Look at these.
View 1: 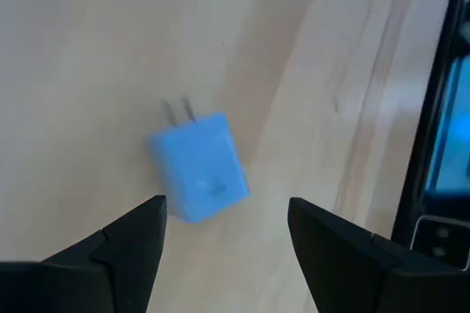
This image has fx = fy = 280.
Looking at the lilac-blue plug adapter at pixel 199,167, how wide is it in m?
0.050
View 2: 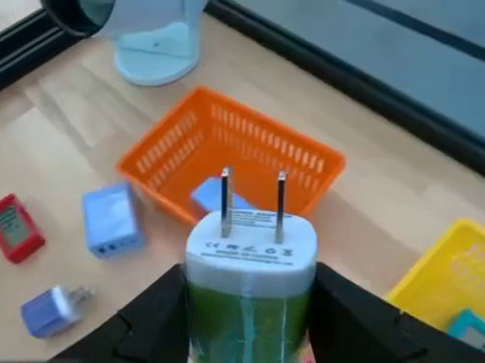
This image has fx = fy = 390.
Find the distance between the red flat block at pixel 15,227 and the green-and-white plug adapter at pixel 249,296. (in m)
0.334
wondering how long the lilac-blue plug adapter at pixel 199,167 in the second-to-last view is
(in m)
0.075
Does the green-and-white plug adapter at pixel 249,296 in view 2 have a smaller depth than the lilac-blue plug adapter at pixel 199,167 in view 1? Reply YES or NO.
YES.
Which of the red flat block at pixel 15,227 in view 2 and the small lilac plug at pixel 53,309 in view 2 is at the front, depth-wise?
small lilac plug
